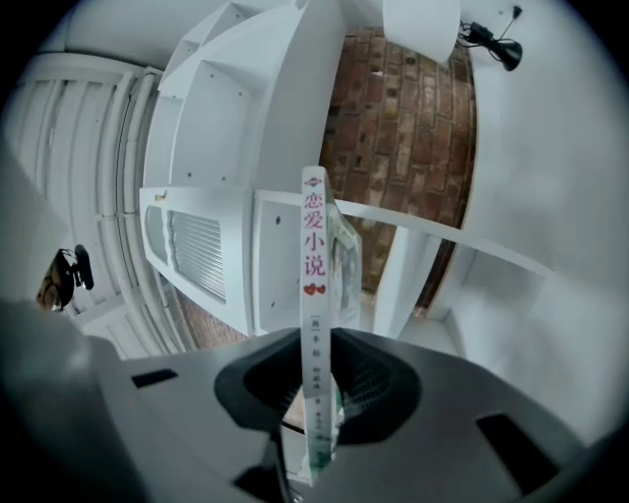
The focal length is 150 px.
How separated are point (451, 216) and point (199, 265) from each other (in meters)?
0.693

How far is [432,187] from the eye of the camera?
0.363 m

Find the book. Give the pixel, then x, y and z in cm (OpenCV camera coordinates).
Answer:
(314, 284), at (0.0, 1.9, 8.8)

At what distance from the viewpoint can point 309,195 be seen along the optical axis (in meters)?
0.099

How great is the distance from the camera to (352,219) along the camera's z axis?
1.547 feet

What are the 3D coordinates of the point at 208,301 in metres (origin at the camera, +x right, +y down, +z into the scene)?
(-0.254, 0.118, 0.318)

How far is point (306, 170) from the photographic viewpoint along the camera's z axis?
0.331 feet

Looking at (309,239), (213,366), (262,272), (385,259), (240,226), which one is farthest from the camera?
(385,259)

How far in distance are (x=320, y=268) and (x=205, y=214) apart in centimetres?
27.5

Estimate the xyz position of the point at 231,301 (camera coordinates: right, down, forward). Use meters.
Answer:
(-0.170, 0.101, 0.283)

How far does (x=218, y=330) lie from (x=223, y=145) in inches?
46.06

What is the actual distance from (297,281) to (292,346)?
1.177 feet

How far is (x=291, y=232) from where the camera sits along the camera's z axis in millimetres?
325

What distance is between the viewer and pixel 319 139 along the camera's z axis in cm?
36.7

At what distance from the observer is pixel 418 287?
0.170m

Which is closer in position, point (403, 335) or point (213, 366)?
point (213, 366)

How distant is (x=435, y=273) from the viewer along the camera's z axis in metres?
0.415

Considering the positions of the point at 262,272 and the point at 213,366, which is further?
the point at 262,272
